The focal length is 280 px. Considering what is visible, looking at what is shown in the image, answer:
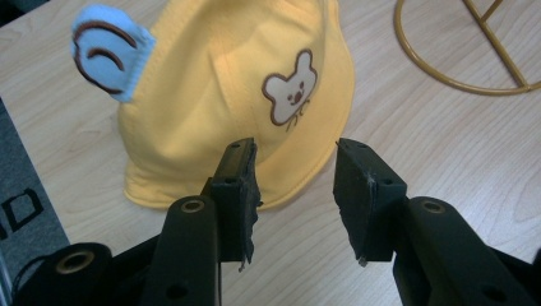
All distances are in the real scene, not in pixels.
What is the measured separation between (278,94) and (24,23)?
34.5cm

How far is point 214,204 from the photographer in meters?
0.076

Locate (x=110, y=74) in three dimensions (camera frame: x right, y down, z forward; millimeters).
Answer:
(-83, -41, 143)

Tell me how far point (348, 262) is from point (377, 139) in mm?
103

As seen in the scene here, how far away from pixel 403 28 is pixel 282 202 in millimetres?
209

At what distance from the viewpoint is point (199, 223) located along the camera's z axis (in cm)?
6.7

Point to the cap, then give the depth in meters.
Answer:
[236, 96], 0.157 meters

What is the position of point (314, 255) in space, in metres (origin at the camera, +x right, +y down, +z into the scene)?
(0.033, 0.077, 0.208)

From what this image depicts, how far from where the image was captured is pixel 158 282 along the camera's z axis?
0.051 m

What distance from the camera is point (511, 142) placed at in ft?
0.740

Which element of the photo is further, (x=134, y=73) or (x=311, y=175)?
(x=311, y=175)

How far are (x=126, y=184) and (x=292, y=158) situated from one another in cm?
12.9

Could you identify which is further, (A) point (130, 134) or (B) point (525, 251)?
(B) point (525, 251)

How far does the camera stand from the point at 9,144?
1.014 meters

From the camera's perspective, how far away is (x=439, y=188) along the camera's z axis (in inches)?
8.55

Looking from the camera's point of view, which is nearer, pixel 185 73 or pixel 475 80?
pixel 185 73

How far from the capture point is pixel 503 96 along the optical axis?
240mm

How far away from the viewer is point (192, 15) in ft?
0.463
